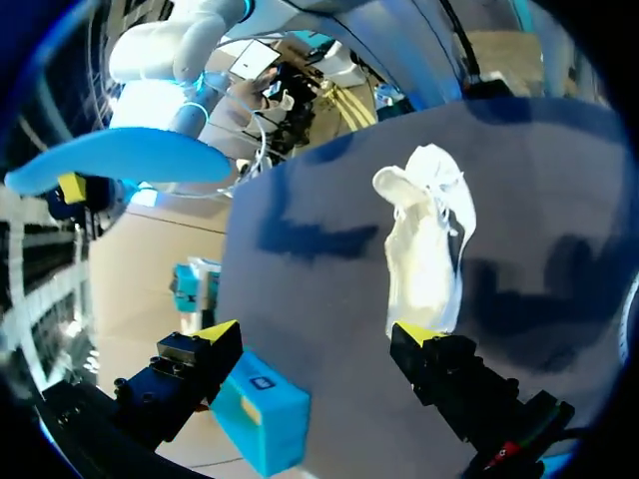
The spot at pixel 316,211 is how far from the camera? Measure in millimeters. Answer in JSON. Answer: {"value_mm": 502}
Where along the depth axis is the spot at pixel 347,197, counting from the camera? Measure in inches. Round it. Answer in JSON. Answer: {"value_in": 17}
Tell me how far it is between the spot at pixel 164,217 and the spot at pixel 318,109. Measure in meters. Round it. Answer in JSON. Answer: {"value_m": 1.97}
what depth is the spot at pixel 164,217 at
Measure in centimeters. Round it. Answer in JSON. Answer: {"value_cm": 173}
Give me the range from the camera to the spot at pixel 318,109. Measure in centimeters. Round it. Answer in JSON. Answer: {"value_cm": 194}
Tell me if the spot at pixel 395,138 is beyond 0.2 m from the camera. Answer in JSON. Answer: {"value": true}
